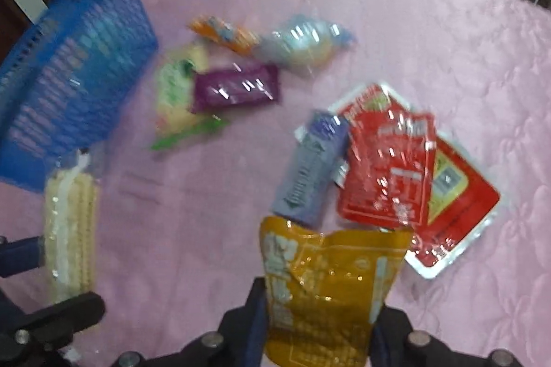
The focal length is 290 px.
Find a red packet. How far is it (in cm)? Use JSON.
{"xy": [392, 143], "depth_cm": 19.4}
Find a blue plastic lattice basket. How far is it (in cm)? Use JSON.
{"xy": [93, 67], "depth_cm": 17.8}
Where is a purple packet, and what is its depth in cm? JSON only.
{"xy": [236, 86], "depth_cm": 22.9}
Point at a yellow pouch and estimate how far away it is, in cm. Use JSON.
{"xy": [327, 285], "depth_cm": 9.4}
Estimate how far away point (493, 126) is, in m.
0.213
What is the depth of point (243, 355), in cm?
7.3
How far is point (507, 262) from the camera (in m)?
0.179
